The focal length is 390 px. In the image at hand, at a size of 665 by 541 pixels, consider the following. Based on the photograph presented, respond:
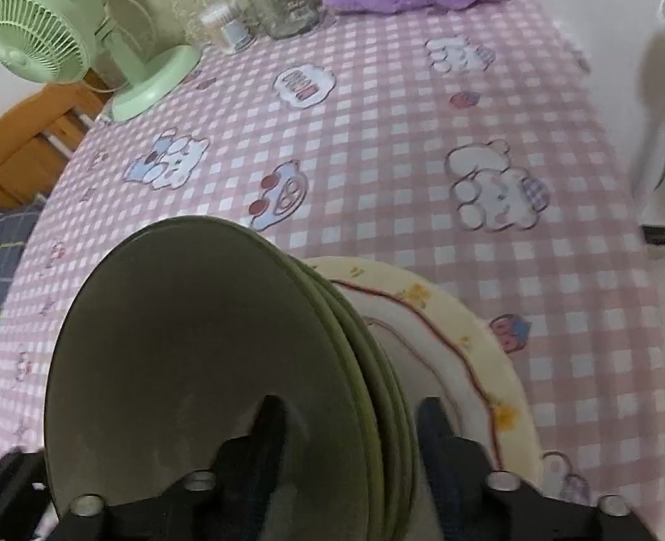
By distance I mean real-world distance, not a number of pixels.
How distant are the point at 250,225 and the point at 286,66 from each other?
0.230 meters

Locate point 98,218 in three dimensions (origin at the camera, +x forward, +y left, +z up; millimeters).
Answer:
(388, 272, 67)

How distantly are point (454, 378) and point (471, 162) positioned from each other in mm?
166

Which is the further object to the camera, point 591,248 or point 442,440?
point 591,248

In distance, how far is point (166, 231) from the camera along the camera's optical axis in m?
0.096

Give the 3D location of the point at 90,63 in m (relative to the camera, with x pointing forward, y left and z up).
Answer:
(0.400, 0.333, 0.294)

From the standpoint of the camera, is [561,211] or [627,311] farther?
[561,211]

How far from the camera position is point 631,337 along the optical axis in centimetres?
16.1

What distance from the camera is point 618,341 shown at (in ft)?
0.533

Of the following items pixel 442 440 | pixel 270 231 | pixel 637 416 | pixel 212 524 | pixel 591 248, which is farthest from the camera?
pixel 270 231

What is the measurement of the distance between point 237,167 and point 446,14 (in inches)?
11.69

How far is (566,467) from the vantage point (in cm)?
14.4

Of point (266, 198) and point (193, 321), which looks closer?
point (193, 321)

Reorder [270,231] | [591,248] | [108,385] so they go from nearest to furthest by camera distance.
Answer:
[108,385]
[591,248]
[270,231]

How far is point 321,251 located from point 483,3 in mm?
380

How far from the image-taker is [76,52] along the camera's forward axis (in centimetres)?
35.8

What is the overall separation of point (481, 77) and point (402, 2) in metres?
0.178

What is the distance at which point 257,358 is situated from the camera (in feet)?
0.379

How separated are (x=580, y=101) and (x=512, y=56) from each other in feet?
0.277

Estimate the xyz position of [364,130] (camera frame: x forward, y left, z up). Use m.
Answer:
(0.297, -0.025, 0.113)

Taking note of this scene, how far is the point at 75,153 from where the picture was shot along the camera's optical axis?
52.9 cm

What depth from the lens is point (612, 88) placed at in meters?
0.478

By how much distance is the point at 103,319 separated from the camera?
0.111 m
